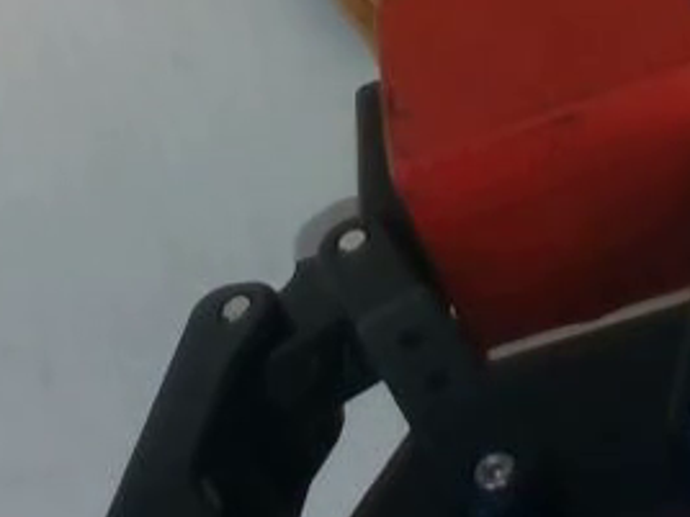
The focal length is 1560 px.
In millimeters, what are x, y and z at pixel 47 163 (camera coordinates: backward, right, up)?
(-538, -101, 32)

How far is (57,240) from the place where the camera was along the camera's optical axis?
55.8 cm

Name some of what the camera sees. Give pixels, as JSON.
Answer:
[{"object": "cube", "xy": [552, 109]}]

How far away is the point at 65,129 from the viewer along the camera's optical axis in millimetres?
530

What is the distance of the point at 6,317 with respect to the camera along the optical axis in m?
0.578

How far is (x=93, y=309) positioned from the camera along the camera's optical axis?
578mm

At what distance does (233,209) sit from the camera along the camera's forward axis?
0.555 meters

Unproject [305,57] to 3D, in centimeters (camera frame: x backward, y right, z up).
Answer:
(-51.9, -1.3, 6.6)

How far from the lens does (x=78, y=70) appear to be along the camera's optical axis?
1.695 feet

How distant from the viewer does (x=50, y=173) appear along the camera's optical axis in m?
0.540

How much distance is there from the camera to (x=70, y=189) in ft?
1.789
